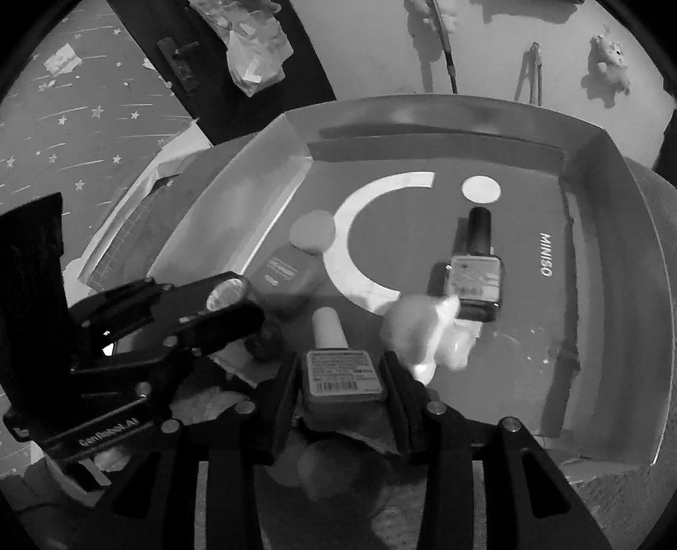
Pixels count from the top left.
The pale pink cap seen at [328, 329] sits 12.5 cm from the camera.
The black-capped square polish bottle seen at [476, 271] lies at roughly 12.8 cm from the camera.
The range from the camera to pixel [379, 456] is 12.0 cm.
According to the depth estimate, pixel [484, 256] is 13.0 cm from the camera.
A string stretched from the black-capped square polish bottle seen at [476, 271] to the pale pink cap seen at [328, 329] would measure 8.6 cm.
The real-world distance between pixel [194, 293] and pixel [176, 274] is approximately 7.6 cm.
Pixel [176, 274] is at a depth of 18.8 cm.
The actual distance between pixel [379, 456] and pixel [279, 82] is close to 128.7 cm.
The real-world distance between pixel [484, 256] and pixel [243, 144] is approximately 46.2 cm.
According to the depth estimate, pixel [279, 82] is 84.3 cm from the camera.
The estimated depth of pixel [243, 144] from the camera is 40.6 cm.
